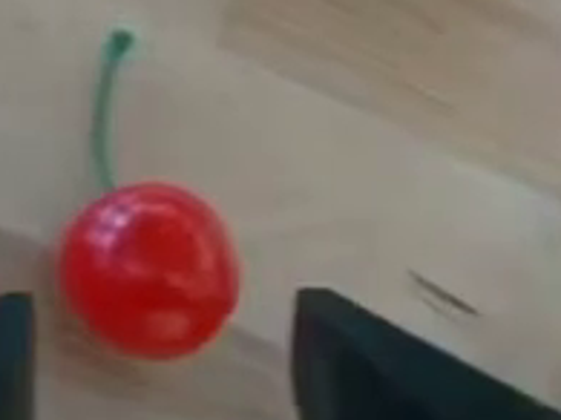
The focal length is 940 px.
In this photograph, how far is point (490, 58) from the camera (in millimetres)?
182

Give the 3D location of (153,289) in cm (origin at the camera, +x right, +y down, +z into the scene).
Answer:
(-1.8, 1.1, 13.0)

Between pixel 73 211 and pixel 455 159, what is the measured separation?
7.0cm

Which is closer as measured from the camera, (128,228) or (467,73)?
(128,228)

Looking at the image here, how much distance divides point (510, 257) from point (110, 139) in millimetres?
74

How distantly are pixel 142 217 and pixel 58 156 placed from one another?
0.022 m

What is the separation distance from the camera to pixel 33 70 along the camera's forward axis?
0.147 m

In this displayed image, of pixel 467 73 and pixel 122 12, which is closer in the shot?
pixel 122 12

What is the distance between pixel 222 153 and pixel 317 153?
17mm

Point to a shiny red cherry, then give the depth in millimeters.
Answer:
[148,268], 131 millimeters

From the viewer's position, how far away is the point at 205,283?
13.3 cm

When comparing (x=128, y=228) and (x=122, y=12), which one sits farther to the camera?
(x=122, y=12)

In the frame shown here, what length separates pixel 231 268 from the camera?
13.7 centimetres

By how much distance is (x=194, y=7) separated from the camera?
16.1 centimetres

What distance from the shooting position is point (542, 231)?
0.179 meters

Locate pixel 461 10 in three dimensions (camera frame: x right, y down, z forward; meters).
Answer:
(0.032, -0.037, 0.182)

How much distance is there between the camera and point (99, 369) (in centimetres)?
14.2

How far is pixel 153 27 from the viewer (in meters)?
0.157
